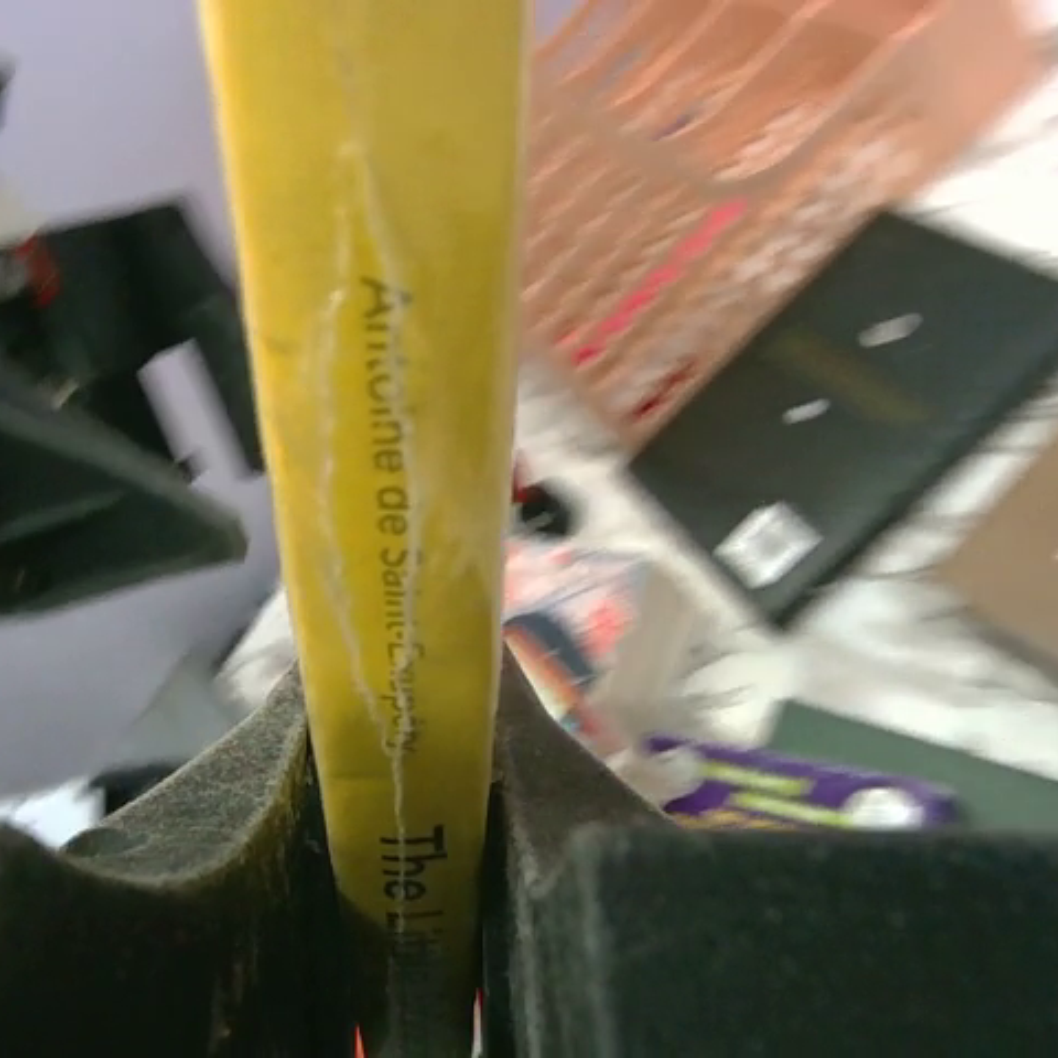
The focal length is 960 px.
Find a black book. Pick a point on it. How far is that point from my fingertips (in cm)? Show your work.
Where the fingertips would meet: pixel (418, 657), depth ≈ 14.9 cm
Black book: pixel (924, 336), depth ≈ 47.8 cm
Ahead = object depth - fingertip depth = 47.8 - 14.9 = 32.9 cm
Right of the fingertips ≈ 24.3 cm
Down from the fingertips ≈ -11.9 cm
Distance = sqrt(ahead^2 + right^2 + down^2) = sqrt(32.9^2 + 24.3^2 + (-11.9)^2) = 42.6 cm
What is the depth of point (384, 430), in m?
0.061
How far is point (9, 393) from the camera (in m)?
0.248
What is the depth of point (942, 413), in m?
0.453
